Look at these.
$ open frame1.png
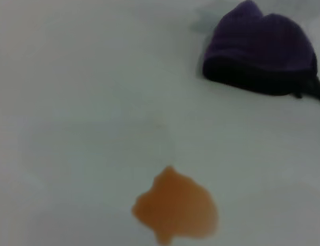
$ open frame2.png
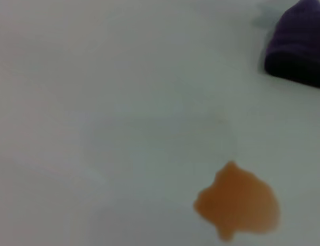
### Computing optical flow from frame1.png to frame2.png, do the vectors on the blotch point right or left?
right

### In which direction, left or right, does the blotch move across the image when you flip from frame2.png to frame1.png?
left

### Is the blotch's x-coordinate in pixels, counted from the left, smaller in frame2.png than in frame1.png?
no

